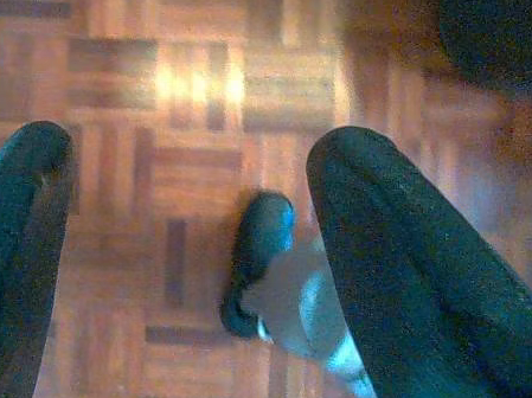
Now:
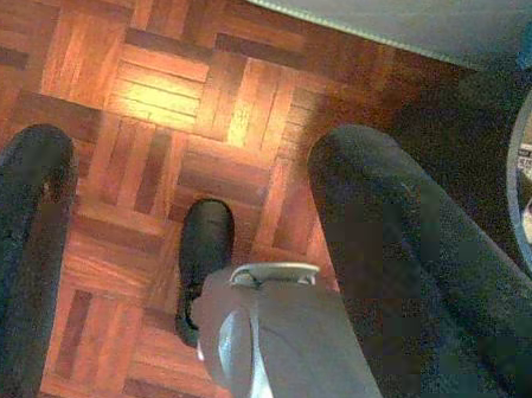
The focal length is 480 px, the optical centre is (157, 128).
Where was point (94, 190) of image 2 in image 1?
[164, 120]
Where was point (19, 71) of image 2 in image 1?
[63, 21]
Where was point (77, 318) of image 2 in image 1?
[177, 250]
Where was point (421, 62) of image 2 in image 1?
out of view
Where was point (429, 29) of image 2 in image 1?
out of view
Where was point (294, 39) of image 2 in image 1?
out of view
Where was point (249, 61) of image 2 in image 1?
out of view
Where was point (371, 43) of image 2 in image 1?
out of view
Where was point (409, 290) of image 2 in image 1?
on the gripper
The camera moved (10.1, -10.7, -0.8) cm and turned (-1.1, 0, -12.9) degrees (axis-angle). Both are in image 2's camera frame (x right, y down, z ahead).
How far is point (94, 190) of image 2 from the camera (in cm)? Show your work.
Match in image 1: (164, 120)
Lens distortion: small
Without the rotation = (164, 120) rotated by (1.1, 0, 12.9) degrees = (167, 113)
Shift in y = 113 − 190 = -77 px
Pixels from centre = 113 − 128 = -15 px
Depth = (focal length × move down − pixels from centre × move ahead) ÷ shift = (480 × (-10.7) − (-15) × (-0.8)) ÷ (-77) = (-5136 − 12) ÷ (-77) = -5148 ÷ (-77) = 66.9 cm
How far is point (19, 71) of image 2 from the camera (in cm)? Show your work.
Match in image 1: (63, 21)
Lens distortion: small
Without the rotation = (63, 21) rotated by (1.1, 0, 12.9) degrees = (90, -7)
Shift in y = -7 − 71 = -78 px
Pixels from centre = -7 − 128 = -135 px
Depth = (focal length × move down − pixels from centre × move ahead) ÷ shift = (480 × (-10.7) − (-135) × (-0.8)) ÷ (-78) = (-5136 − 108) ÷ (-78) = -5244 ÷ (-78) = 67.2 cm
